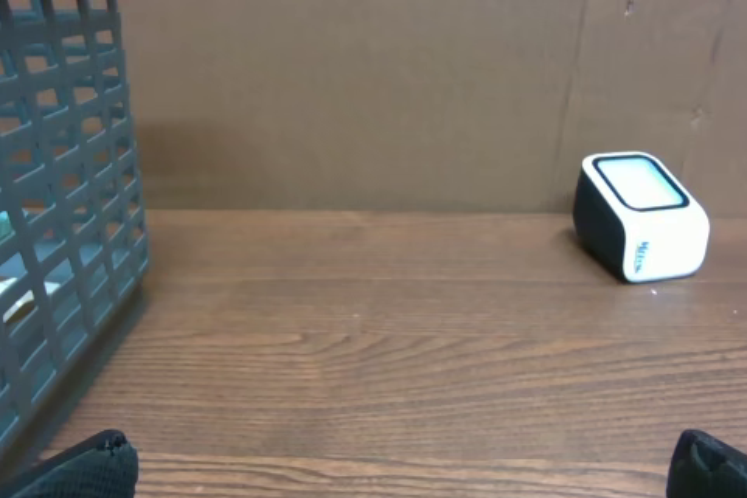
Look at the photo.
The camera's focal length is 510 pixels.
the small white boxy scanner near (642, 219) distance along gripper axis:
14.2 inches
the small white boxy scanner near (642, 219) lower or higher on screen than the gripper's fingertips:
higher
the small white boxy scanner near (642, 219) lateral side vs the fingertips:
right
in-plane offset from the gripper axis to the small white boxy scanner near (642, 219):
right 8.8 inches, down 3.0 inches
